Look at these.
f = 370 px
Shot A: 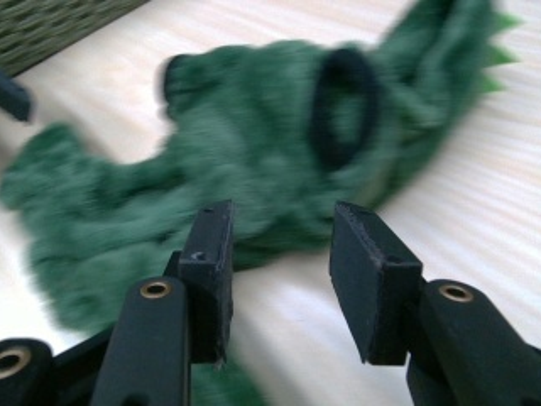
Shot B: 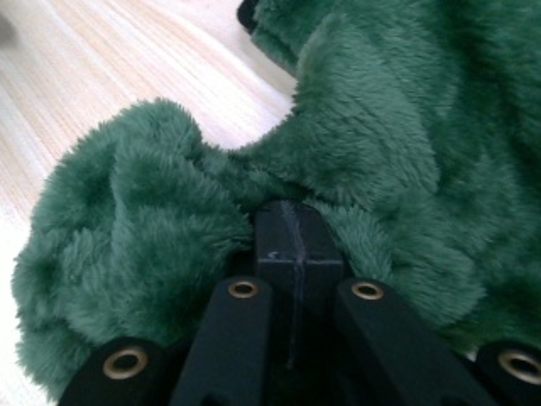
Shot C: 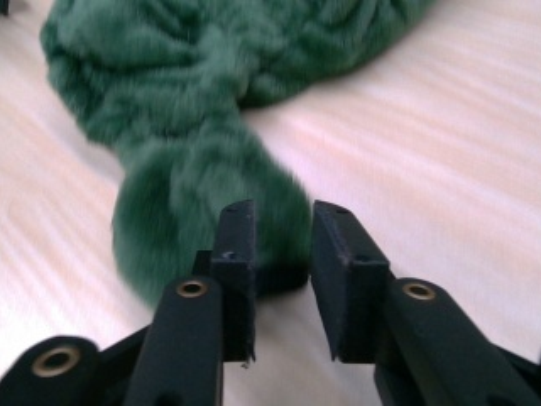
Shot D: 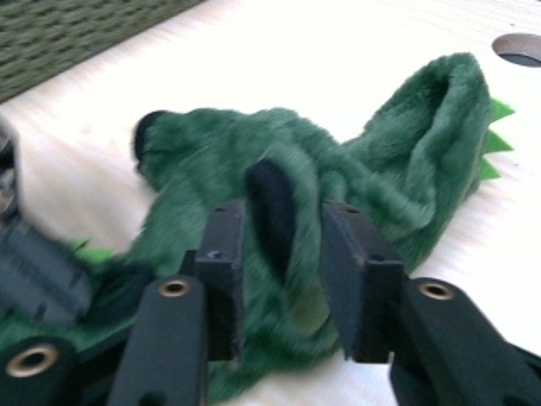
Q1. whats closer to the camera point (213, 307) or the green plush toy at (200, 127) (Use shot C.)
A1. Point (213, 307)

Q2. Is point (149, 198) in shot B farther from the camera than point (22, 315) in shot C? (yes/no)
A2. No

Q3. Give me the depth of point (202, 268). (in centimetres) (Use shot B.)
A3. Roughly 7.9 centimetres

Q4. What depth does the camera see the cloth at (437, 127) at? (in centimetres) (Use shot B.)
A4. Roughly 9.7 centimetres

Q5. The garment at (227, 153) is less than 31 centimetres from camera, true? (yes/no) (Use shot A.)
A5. Yes

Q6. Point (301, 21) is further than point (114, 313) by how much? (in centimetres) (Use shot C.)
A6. Roughly 3.8 centimetres

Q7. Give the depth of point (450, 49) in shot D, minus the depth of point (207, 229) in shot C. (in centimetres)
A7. 19.5 centimetres

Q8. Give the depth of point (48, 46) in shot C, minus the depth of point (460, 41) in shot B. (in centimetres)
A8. 5.8 centimetres

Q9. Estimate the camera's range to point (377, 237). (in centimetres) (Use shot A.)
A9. Roughly 8.2 centimetres

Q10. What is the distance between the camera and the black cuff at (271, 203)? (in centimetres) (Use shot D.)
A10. Roughly 12.4 centimetres

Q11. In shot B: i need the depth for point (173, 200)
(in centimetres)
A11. Roughly 9.3 centimetres

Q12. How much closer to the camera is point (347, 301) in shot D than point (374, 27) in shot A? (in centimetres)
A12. 21.6 centimetres

